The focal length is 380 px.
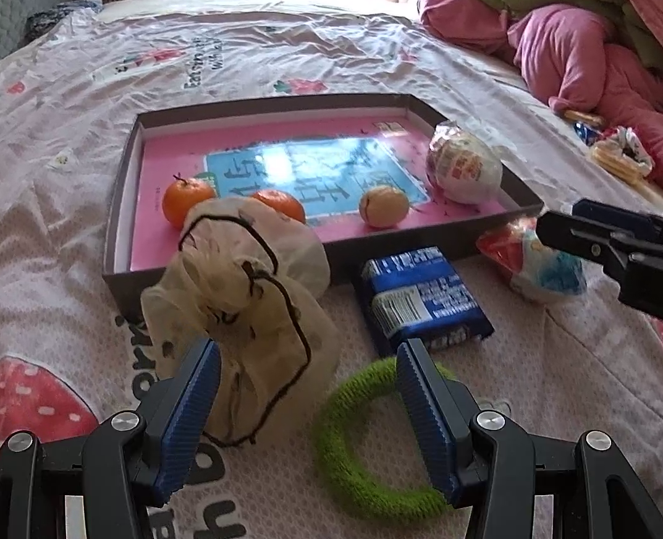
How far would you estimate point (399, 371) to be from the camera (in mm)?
117

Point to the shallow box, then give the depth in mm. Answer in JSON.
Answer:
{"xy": [120, 219], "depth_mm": 223}

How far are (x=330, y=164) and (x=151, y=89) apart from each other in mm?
286

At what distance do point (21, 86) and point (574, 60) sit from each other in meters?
0.957

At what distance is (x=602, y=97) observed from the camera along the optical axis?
0.520 m

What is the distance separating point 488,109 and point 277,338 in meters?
0.497

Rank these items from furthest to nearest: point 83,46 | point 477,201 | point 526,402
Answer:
point 83,46 > point 477,201 > point 526,402

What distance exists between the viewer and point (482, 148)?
26.5 centimetres

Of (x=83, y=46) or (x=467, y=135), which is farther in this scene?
(x=83, y=46)

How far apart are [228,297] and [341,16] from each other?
0.896 meters

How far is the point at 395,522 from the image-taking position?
0.127 m

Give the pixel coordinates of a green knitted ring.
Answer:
(373, 448)

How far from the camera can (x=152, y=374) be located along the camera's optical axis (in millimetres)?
168

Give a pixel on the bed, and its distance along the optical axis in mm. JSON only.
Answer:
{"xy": [8, 219], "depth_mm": 221}

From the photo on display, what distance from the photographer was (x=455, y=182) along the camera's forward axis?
0.271m

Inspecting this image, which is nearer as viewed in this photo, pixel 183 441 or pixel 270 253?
pixel 183 441

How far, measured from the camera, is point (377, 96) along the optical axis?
392 mm

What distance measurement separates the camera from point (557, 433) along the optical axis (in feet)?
0.554

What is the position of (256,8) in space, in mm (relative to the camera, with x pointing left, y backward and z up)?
(223, -952, 795)

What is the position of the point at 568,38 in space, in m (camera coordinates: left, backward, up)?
(-0.461, -0.522, 0.428)

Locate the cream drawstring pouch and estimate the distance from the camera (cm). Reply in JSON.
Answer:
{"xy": [244, 306], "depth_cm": 16.4}

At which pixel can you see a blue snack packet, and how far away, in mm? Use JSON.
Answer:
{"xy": [420, 299], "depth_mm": 195}
